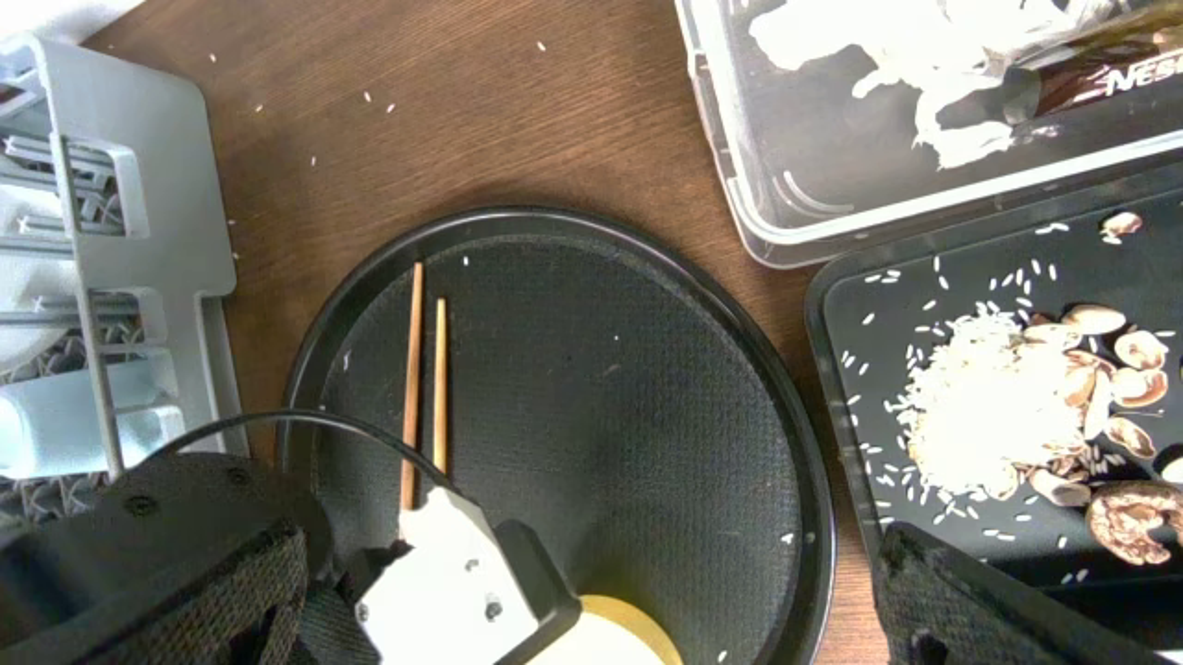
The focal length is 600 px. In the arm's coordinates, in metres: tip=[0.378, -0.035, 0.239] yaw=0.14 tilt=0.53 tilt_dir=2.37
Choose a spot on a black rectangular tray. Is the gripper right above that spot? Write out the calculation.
Black rectangular tray: at (1128, 278)
Going straight down, the gripper lands at: (738, 388)
Gap right in the image ~ 0.170 m
Gap up in the image ~ 0.057 m
Image right, in the arm's axes = (cos(yaw), sin(yaw)) = (cos(0.14), sin(0.14)) = (0.990, 0.140)
Image up, in the arm's axes = (-sin(yaw), cos(yaw)) = (-0.140, 0.990)
Move = gap right * image right + gap up * image up = 0.170 * (0.990, 0.140) + 0.057 * (-0.140, 0.990) = (0.160, 0.080) m
Goal = tip + move = (0.378, -0.035) + (0.160, 0.080) = (0.538, 0.045) m
Distance to move = sqrt(0.160**2 + 0.080**2) = 0.179 m
Lined up (within 0.02 m)? 0.179 >= 0.02, so no
